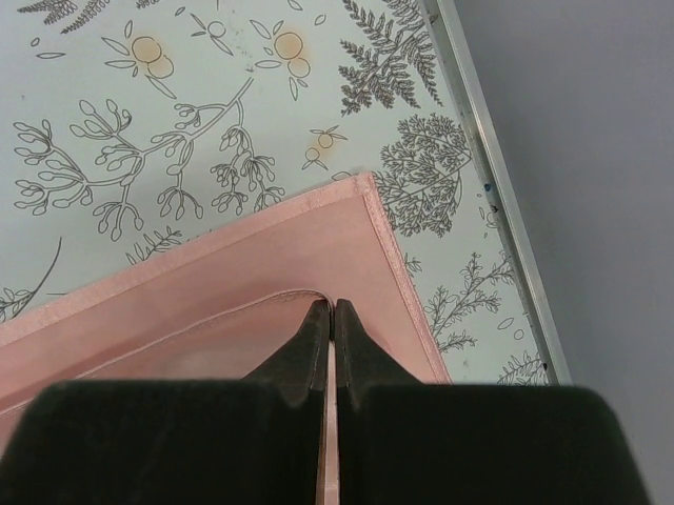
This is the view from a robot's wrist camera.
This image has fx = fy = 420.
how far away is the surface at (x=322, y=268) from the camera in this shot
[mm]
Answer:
189
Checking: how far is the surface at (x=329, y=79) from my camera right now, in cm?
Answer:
18.6
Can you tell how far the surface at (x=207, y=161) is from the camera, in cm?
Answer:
17.1
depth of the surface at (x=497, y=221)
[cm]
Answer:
21.9
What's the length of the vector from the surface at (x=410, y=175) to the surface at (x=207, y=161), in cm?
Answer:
9.4
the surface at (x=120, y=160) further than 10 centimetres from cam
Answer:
Yep
